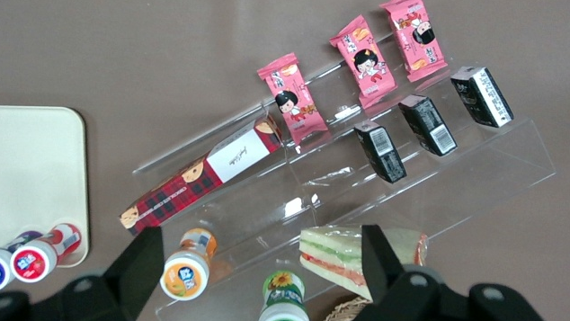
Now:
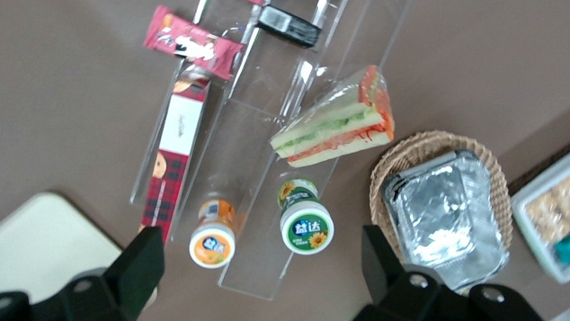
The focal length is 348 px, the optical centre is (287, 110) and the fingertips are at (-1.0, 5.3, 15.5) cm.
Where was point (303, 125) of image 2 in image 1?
[346, 243]
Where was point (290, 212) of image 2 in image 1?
[282, 310]
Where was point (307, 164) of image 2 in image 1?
[315, 271]
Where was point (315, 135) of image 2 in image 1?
[349, 260]
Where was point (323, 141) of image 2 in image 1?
[350, 269]
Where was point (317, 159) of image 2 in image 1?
[332, 278]
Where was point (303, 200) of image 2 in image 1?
[298, 306]
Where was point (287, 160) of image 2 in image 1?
[302, 255]
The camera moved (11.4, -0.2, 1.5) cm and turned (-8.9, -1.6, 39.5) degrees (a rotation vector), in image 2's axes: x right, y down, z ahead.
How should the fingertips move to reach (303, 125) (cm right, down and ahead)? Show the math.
In image 1: (346, 243)
Lens distortion: small
Corrected for the turn = (346, 243) rotated by (8.9, 1.6, -39.5) degrees = (405, 121)
Disparity in x = 405 - 303 = 102 px
Pixels from centre = 405 - 287 = 118 px
Depth = (focal length · move right - pixels from centre · move ahead) / disparity = (348 · 11.4 - 118 · 1.5) / 102 = (3967.2 - 177) / 102 = 3790.2 / 102 = 37.2 cm
Right of the camera = (x - centre x) · depth / focal length = (303 - 287) · 37.2 / 348 = 1.7 cm
Down from the camera = (y - centre y) · depth / focal length = (125 - 110) · 37.2 / 348 = 1.6 cm
Offset = (right, down, depth) - fingertips = (1.7, 1.6, 37.2) - (-1.0, 5.3, 15.5) = (2.7, -3.7, 21.7) cm
Would the fingertips close on that exact spot? no
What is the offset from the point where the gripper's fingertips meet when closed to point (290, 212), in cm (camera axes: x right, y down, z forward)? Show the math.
In image 1: (282, 310)
Lens distortion: small
Corrected for the turn = (282, 310) rotated by (8.9, 1.6, -39.5) degrees = (394, 206)
Disparity in x = 394 - 290 = 104 px
Pixels from centre = 394 - 287 = 107 px
Depth = (focal length · move right - pixels from centre · move ahead) / disparity = (348 · 11.4 - 107 · 1.5) / 104 = (3967.2 - 160.5) / 104 = 3806.7 / 104 = 36.6 cm
Right of the camera = (x - centre x) · depth / focal length = (290 - 287) · 36.6 / 348 = 0.3 cm
Down from the camera = (y - centre y) · depth / focal length = (212 - 110) · 36.6 / 348 = 10.7 cm
Offset = (right, down, depth) - fingertips = (0.3, 10.7, 36.6) - (-1.0, 5.3, 15.5) = (1.3, 5.4, 21.1) cm
Would the fingertips close on that exact spot? no
